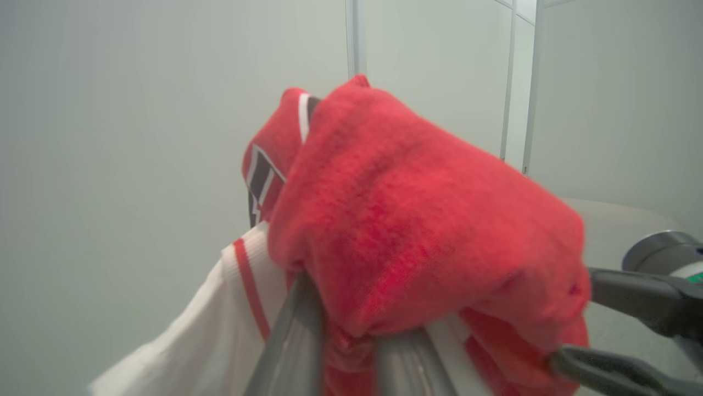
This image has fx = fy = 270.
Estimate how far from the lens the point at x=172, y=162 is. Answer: 0.56 m
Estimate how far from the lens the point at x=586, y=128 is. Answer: 1.13 m
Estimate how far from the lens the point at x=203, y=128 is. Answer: 0.59 m
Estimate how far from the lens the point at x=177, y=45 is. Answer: 0.52 m
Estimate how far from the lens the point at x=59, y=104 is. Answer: 0.43 m
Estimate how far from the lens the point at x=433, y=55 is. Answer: 0.99 m
